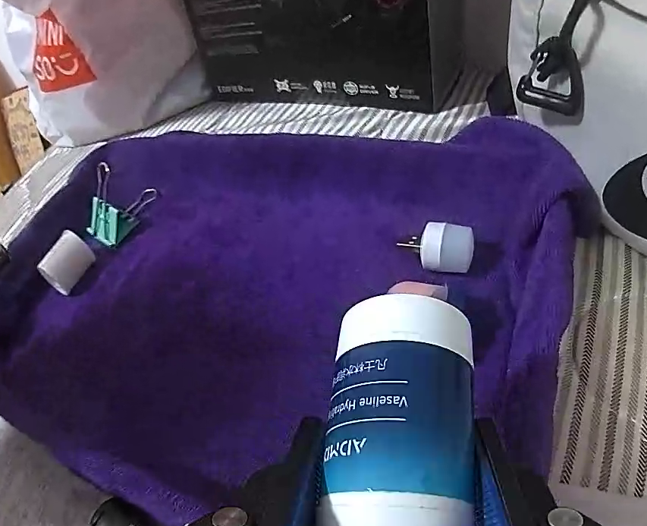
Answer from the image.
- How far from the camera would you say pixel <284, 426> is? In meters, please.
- In this image, the depth of pixel <284, 426> is roughly 0.185 meters.
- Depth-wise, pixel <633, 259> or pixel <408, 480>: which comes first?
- From the camera's viewpoint, the closer of pixel <633, 259> and pixel <408, 480> is pixel <408, 480>.
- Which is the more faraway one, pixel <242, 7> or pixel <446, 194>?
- Looking at pixel <242, 7> and pixel <446, 194>, the one further back is pixel <242, 7>.
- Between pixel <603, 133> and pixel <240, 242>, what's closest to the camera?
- Measured from the camera, the closer of pixel <603, 133> and pixel <240, 242> is pixel <603, 133>.
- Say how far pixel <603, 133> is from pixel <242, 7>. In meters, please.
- The estimated distance from pixel <242, 7> to pixel <603, 133> is 0.284 meters.
